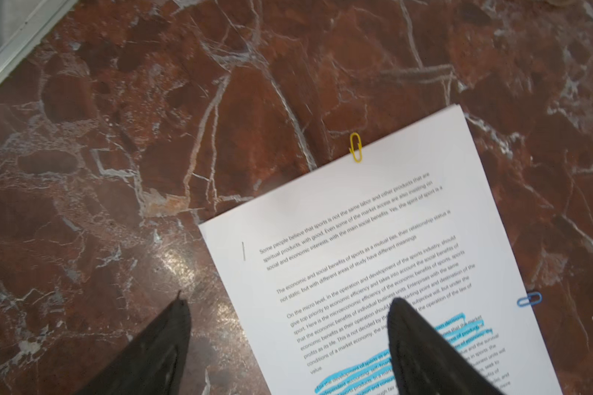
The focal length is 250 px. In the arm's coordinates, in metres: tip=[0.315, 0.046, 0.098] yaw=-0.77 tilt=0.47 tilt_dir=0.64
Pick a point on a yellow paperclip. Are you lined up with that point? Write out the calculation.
Yellow paperclip: pixel (353, 133)
Spot straight below the gripper: (277, 243)
Error right in the image ≈ 0.057 m
Error up in the image ≈ 0.076 m
Image right, in the arm's axes = (cos(yaw), sin(yaw)) = (cos(-0.77), sin(-0.77)) = (0.718, -0.696)
Image up, in the arm's axes = (-sin(yaw), cos(yaw)) = (0.696, 0.718)
Move = error right × image right + error up × image up = 0.057 × (0.718, -0.696) + 0.076 × (0.696, 0.718) = (0.094, 0.015) m
Goal = tip + move = (0.315, 0.046) + (0.094, 0.015) = (0.409, 0.061) m
Distance to move = √(0.094² + 0.015²) = 0.095 m
Lined up (within 0.02 m)? 0.095 ≥ 0.02, so no
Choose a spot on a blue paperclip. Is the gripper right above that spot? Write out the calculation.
Blue paperclip: pixel (526, 301)
Spot straight below the gripper: (277, 243)
Error right in the image ≈ 0.198 m
Error up in the image ≈ -0.048 m
Image right, in the arm's axes = (cos(yaw), sin(yaw)) = (cos(-0.77), sin(-0.77)) = (0.718, -0.696)
Image up, in the arm's axes = (-sin(yaw), cos(yaw)) = (0.696, 0.718)
Move = error right × image right + error up × image up = 0.198 × (0.718, -0.696) + (-0.048) × (0.696, 0.718) = (0.109, -0.172) m
Goal = tip + move = (0.315, 0.046) + (0.109, -0.172) = (0.424, -0.126) m
Distance to move = √(0.109² + (-0.172)²) = 0.204 m
Lined up (within 0.02 m)? 0.204 ≥ 0.02, so no
